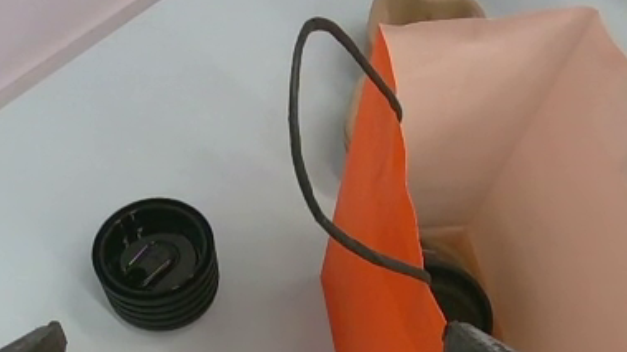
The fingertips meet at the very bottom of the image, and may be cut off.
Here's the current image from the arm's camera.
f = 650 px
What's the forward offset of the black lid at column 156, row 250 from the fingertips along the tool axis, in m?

Around 0.243 m

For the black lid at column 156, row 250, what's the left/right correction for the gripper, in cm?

7.6 cm left

